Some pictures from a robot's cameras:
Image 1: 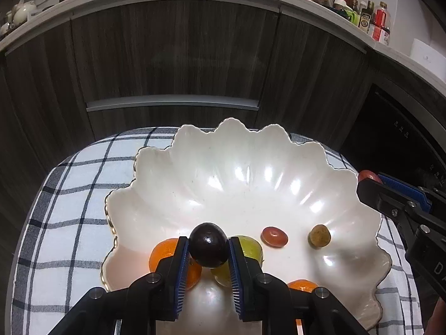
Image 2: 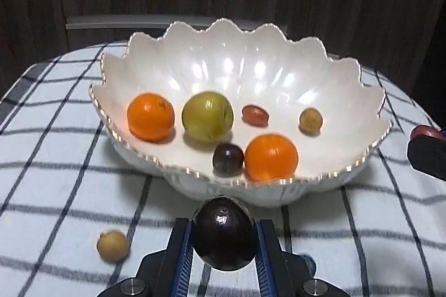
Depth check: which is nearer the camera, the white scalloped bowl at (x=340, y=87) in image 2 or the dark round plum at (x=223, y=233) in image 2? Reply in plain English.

Should be the dark round plum.

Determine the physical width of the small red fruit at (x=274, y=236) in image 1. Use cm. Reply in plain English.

2.1cm, roughly.

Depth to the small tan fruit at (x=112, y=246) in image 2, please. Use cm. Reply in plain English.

Depth: 20.1cm.

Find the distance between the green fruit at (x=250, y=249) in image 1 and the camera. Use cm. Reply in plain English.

It's roughly 14.3cm from the lens.

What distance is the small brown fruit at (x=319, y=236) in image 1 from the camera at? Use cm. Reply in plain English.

18.7cm, roughly.

